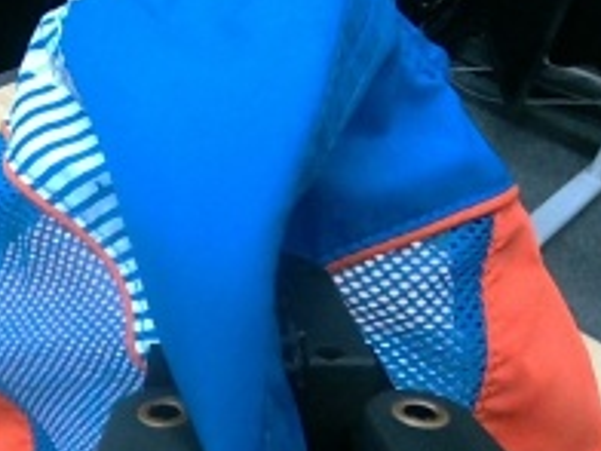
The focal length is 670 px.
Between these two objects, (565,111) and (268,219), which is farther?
(565,111)

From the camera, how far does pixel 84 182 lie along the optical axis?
11.6 cm

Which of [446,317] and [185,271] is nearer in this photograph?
[185,271]

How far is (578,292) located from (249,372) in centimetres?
153.0

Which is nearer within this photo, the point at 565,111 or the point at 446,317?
the point at 446,317

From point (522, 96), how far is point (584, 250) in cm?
58.8

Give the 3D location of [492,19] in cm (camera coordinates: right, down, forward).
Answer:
(54.3, -59.4, 211.6)

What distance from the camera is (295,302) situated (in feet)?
0.311

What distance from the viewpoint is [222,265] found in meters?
0.079

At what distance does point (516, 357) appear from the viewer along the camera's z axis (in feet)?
0.421

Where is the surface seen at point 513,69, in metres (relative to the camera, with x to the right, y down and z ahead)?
(0.586, -0.436, 2.049)

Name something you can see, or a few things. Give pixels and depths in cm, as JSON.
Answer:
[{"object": "blue cloth", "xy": [259, 219], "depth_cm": 8.3}]

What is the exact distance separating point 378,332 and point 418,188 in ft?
0.091

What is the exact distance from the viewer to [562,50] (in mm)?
2199

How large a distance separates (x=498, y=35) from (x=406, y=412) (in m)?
2.171

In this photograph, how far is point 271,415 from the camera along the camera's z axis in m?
0.073

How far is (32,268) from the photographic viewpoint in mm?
119

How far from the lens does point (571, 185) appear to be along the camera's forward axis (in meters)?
1.739
